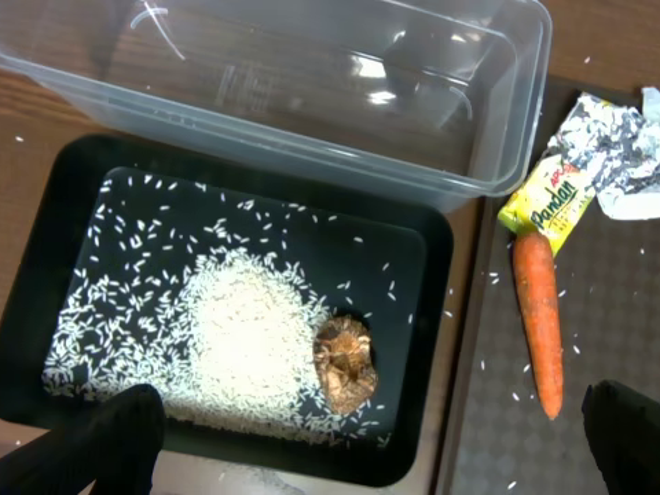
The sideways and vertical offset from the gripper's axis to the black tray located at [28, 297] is 22 cm to the left and 8 cm down.
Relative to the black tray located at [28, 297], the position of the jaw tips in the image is lower.
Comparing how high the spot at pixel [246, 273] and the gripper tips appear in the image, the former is higher.
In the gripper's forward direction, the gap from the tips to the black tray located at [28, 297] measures 17 cm.
